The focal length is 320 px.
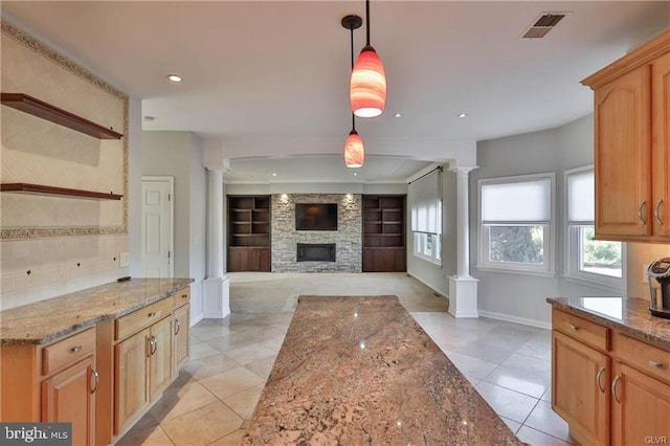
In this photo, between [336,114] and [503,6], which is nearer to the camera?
[503,6]

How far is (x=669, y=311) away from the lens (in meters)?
1.80

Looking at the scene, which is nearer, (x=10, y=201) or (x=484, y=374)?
(x=10, y=201)

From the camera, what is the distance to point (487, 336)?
4137 millimetres

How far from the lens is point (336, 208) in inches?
382

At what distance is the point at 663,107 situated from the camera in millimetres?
1804

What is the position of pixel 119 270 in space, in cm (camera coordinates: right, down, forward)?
(-199, 44, 300)

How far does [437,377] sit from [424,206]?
6.69m

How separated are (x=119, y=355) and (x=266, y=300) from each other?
4.23m

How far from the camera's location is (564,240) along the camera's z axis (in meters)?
4.20

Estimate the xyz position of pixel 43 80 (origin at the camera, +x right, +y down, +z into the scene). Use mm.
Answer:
(-2036, -998, 2268)

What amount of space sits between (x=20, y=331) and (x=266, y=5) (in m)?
2.16

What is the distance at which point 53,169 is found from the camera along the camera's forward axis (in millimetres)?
2328

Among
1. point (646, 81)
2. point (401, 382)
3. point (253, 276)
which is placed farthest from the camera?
point (253, 276)

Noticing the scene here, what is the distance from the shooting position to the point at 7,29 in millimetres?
2033

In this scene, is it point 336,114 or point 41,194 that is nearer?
point 41,194

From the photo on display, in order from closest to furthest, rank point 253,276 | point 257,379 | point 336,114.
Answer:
1. point 257,379
2. point 336,114
3. point 253,276

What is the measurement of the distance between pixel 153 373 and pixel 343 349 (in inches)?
70.1

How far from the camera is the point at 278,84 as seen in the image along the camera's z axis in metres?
2.96

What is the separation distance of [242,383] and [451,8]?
10.9 feet

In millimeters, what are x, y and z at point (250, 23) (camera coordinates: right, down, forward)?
(-536, -1268, 2064)

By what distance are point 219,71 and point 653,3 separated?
295 centimetres

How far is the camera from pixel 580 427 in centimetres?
200
